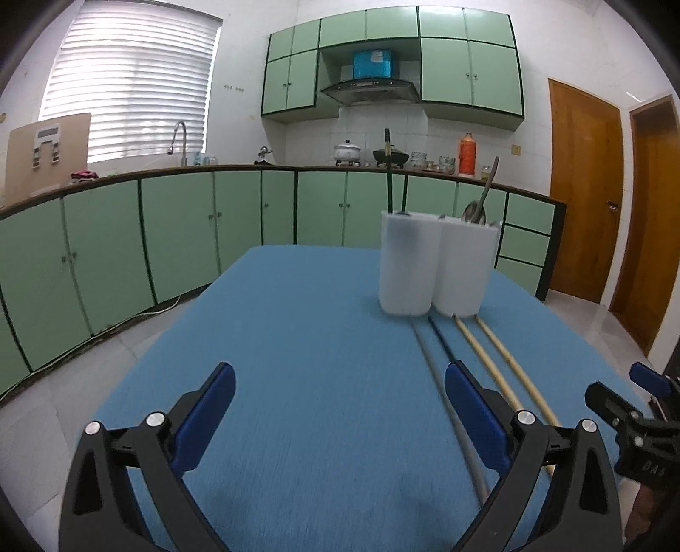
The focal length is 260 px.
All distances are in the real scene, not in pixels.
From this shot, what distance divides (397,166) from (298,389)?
2104 millimetres

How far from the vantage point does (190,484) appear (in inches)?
4.12

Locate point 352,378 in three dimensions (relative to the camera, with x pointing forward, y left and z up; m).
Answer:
(0.213, -0.011, -0.076)

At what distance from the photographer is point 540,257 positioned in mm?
1415

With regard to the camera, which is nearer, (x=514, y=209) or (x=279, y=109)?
(x=514, y=209)

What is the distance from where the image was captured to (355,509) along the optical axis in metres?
0.107

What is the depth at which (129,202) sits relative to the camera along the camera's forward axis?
0.900 meters

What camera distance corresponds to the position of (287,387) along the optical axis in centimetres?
19.9

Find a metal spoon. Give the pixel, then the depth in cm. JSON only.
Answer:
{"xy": [483, 199], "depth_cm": 31.0}

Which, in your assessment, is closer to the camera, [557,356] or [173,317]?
[557,356]

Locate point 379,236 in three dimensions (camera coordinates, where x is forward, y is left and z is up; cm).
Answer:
(193.4, -29.6, 39.6)

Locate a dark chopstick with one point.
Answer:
[388,170]

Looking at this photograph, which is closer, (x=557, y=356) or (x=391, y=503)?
(x=391, y=503)

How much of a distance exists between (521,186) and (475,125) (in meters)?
0.653

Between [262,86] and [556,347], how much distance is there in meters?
2.904

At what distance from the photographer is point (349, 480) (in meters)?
0.125

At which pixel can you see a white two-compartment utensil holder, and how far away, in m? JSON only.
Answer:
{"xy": [433, 268], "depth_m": 0.294}

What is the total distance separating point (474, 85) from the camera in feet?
4.097

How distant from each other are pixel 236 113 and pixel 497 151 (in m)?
2.319

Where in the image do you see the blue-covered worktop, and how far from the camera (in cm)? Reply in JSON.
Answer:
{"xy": [297, 339], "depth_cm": 26.2}

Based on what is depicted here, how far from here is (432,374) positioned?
0.217 m
